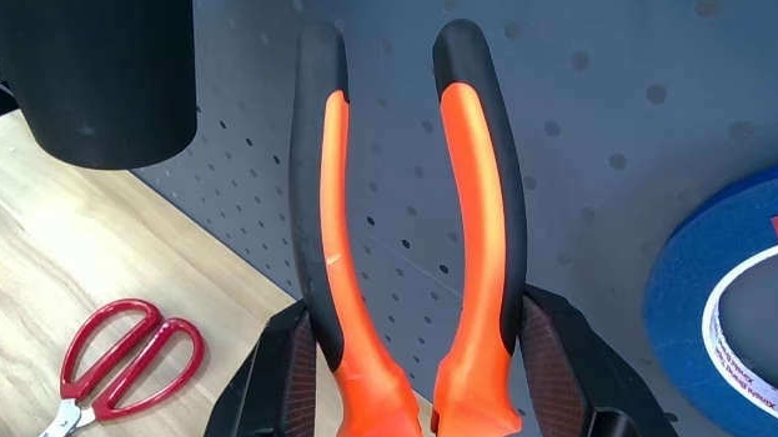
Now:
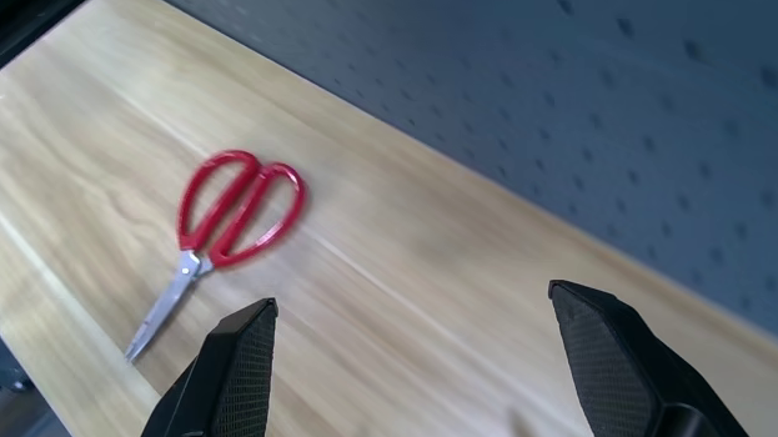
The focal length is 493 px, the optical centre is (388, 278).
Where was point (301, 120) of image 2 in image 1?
[208, 278]
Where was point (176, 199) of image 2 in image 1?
[66, 342]
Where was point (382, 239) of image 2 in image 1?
hidden
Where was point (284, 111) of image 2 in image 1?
[192, 267]
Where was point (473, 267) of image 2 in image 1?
out of view
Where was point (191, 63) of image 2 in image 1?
[103, 202]
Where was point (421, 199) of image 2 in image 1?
hidden
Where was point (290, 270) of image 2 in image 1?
[178, 429]
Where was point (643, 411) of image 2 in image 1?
on the gripper
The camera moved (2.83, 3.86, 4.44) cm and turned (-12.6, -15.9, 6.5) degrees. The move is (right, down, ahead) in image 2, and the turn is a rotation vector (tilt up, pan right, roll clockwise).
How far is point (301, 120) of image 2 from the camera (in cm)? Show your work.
Match in image 1: (208, 278)
Lens distortion: small
With the camera's turn undone = (208, 278) rotated by (12.6, 15.9, -6.5) degrees = (345, 183)
Parallax in y = 183 - 120 = 63 px
Pixels from centre = 183 - 278 = -95 px
Depth = (focal length * move down - pixels from centre * move ahead) / parallax = (493 * 3.86 - (-95) * 4.44) / 63 = (1902.98 - (-421.8)) / 63 = 2324.78 / 63 = 36.9 cm
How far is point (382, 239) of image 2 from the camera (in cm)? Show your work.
Match in image 1: hidden, so can't triangulate
Depth by eye ≈ 31.7 cm
